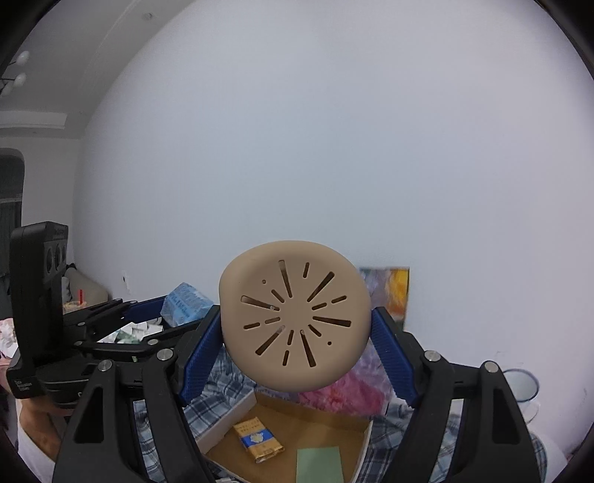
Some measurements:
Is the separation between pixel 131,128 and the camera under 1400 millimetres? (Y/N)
Y.
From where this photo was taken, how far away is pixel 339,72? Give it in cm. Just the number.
40.2
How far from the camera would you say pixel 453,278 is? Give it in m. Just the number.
0.338
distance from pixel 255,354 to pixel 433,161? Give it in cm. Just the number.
42.1
